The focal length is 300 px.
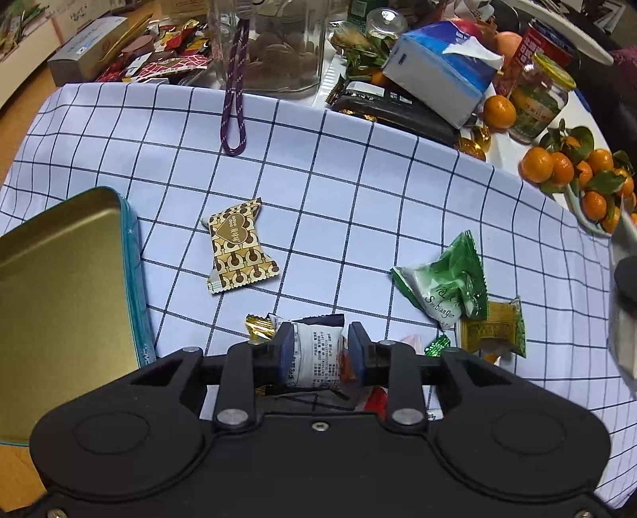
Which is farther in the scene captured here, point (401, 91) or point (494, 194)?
point (401, 91)

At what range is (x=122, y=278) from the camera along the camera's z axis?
8.11 inches

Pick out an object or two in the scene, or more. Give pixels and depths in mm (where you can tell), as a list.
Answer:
- green packet [446,279]: 200 mm
- white printed packet [316,359]: 141 mm
- open gold tin [59,279]
- yellow-green packet [493,327]: 188 mm
- tabletop [358,167]: 245 mm
- brown-and-gold wrapped sweet [239,249]: 204 mm

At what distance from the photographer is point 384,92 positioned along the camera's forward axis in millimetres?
278

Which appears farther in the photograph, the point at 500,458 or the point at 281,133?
the point at 281,133

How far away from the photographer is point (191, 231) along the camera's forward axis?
227 mm

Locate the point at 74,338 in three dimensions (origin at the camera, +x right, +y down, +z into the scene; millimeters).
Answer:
(-210, 66, 181)

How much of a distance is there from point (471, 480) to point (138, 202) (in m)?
0.29

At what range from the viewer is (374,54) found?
0.895 feet

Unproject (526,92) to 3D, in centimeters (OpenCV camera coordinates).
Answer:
(24.8, -20.3, 25.4)

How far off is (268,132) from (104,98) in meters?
0.20

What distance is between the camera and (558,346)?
21.1 centimetres

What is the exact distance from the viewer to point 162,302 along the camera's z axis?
20.3 cm

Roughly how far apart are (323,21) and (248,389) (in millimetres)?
307

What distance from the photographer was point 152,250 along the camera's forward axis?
0.22 meters

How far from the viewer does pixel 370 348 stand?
0.11m

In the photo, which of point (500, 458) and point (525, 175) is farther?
point (525, 175)

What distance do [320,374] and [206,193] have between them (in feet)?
0.59
